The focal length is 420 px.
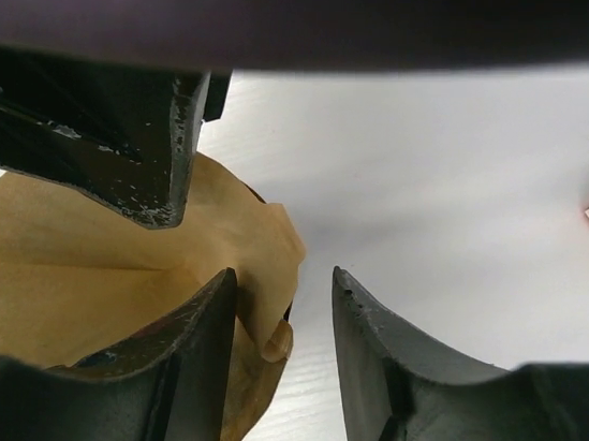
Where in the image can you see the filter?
(81, 282)

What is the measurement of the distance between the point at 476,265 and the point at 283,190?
140 mm

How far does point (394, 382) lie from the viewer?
2.50 inches

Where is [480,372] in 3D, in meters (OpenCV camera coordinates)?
(0.028, 0.023, 0.063)

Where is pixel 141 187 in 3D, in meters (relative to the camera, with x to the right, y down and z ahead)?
(-0.037, -0.008, 0.101)

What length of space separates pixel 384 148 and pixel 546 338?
169 millimetres

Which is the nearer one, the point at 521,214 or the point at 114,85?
the point at 114,85

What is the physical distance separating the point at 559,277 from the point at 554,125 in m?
0.104

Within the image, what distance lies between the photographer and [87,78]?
71 millimetres

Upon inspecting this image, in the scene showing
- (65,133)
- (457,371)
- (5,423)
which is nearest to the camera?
(5,423)

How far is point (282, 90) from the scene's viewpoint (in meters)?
0.285

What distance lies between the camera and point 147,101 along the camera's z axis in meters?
0.074

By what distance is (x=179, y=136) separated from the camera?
0.081m

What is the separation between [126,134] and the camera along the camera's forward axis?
8.3 cm

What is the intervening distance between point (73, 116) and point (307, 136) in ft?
0.704

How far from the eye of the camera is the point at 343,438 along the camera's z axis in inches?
11.00

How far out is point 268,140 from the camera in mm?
284

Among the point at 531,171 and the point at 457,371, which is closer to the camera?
the point at 457,371
